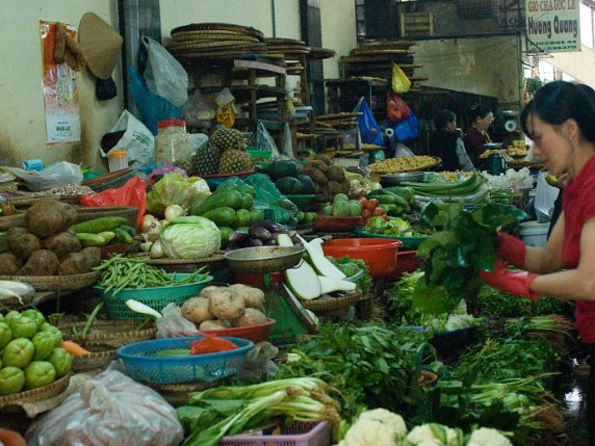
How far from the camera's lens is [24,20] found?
712cm

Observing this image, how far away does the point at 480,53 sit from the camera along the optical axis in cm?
1741

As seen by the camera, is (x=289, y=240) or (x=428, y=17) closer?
(x=289, y=240)

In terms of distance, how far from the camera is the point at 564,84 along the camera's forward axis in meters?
3.20

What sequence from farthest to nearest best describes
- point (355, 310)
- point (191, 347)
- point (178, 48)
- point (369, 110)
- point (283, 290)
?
1. point (369, 110)
2. point (178, 48)
3. point (355, 310)
4. point (283, 290)
5. point (191, 347)

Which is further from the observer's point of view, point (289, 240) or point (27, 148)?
point (27, 148)

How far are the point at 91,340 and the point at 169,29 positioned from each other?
5.45m

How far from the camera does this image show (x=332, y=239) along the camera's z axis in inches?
304

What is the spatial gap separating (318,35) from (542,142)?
36.1 feet

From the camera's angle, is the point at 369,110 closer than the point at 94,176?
No

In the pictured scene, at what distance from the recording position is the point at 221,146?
25.6 ft

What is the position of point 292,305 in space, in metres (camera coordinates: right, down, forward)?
(-0.03, 0.46, 5.23)

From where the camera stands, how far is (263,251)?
5.46 meters

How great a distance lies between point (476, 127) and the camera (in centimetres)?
1545

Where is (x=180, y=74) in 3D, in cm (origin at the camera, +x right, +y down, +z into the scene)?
(-109, -139, 874)

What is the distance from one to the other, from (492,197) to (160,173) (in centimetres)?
448

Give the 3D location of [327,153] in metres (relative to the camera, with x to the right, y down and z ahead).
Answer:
(0.40, -0.93, 12.54)

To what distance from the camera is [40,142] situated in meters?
7.34

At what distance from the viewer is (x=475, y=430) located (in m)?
3.16

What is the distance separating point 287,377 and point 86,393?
0.88 meters

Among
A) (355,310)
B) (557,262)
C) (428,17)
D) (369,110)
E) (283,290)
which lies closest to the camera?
(557,262)

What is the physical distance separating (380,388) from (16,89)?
427 centimetres

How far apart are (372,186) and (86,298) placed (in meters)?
5.34
